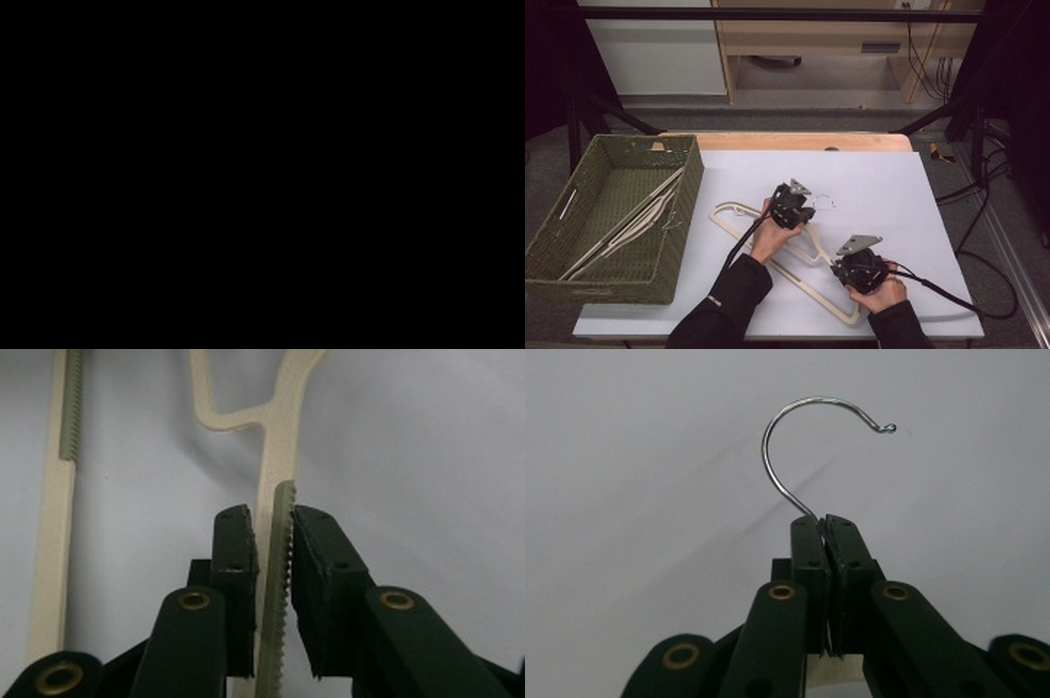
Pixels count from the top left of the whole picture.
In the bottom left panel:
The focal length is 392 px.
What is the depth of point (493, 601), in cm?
13.6
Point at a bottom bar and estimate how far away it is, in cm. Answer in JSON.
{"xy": [58, 479], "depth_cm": 13.9}
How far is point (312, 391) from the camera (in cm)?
16.3
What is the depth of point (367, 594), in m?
0.070
